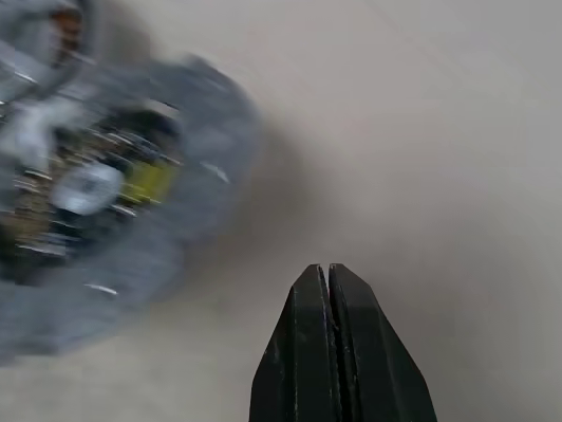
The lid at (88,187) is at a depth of 0.113 m.
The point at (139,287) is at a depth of 0.106 m.
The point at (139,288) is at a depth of 0.105 m.
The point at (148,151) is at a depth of 0.115 m.
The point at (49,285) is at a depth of 0.108 m.
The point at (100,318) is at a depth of 0.103 m.
